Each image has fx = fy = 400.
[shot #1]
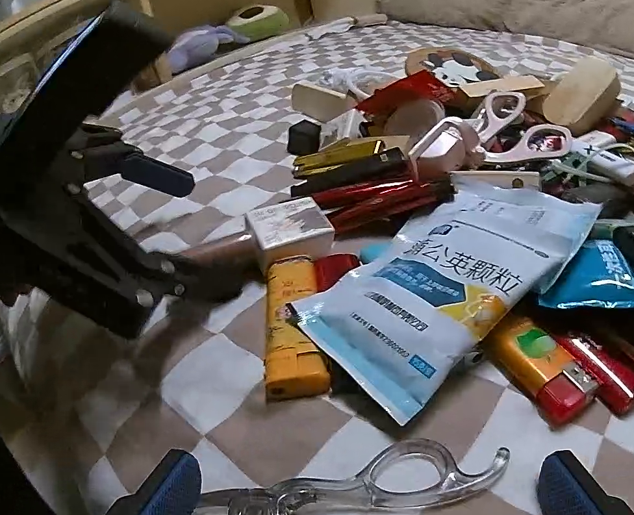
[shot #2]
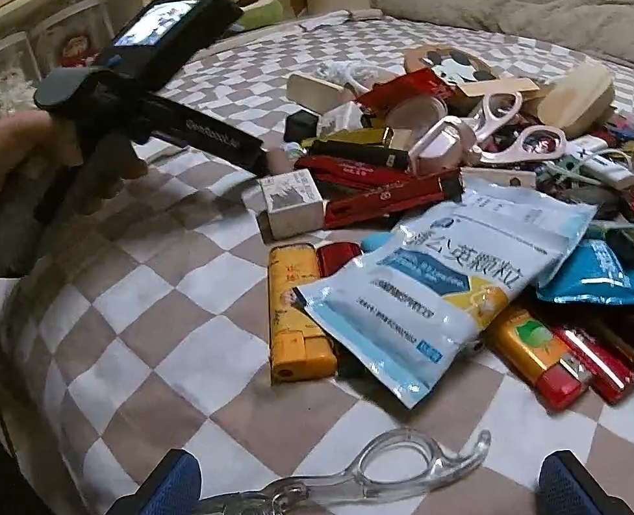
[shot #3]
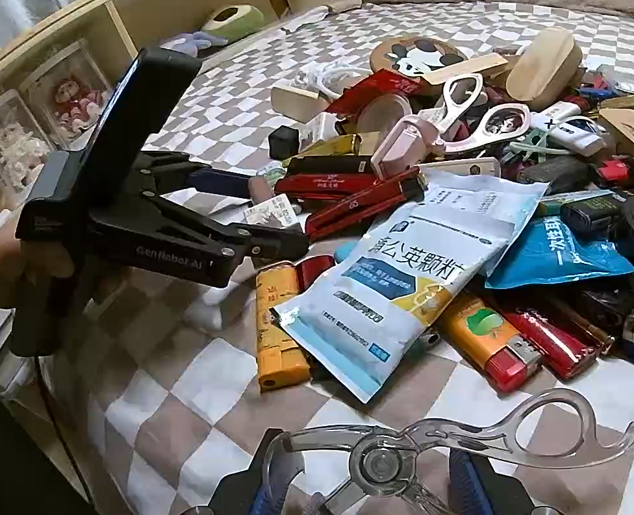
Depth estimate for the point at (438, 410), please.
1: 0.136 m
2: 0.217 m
1
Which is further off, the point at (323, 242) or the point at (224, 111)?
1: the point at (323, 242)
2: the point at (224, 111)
2
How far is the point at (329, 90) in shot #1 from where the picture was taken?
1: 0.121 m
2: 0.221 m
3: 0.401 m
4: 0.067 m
3
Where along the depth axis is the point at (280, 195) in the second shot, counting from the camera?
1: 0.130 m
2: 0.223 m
2
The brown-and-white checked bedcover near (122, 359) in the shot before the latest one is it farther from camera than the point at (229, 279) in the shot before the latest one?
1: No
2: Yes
1
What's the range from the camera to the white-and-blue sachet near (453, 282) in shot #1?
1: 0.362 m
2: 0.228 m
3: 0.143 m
3
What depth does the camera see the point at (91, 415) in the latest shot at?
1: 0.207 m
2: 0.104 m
1
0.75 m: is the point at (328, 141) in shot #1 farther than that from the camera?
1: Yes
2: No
2
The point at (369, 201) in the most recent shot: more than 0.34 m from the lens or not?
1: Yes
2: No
2
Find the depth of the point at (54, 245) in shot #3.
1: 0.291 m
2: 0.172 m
2
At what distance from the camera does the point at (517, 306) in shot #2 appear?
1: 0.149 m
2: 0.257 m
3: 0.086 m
1
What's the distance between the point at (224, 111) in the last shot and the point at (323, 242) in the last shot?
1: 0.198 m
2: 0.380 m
2
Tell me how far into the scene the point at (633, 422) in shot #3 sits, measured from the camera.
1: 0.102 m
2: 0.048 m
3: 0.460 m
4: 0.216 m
1
